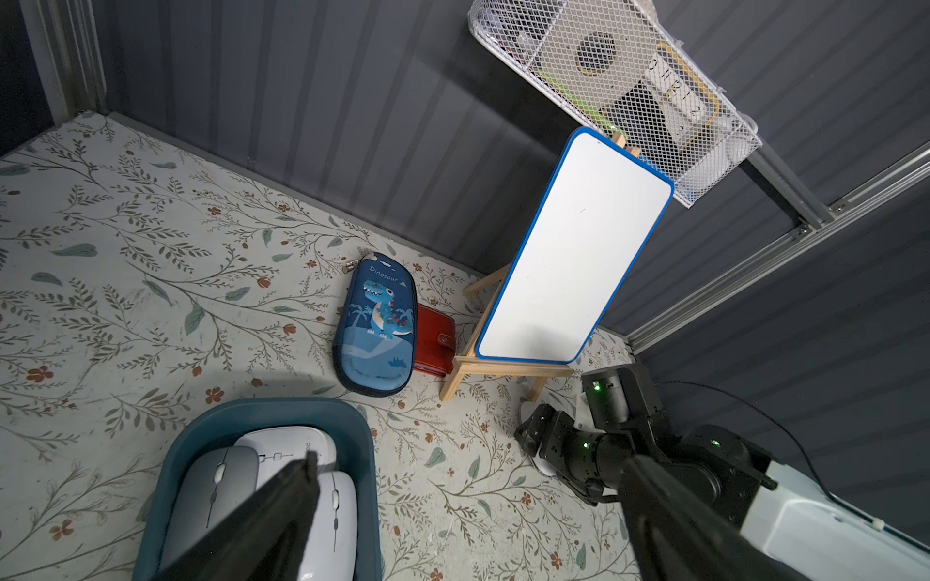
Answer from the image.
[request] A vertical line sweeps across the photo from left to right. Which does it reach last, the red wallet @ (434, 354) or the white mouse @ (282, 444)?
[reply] The red wallet.
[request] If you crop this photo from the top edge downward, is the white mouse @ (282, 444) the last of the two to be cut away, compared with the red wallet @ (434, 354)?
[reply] Yes.
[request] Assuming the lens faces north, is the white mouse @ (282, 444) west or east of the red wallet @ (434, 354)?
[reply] West.
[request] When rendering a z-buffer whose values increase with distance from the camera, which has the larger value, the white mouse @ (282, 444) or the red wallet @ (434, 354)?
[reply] The red wallet.
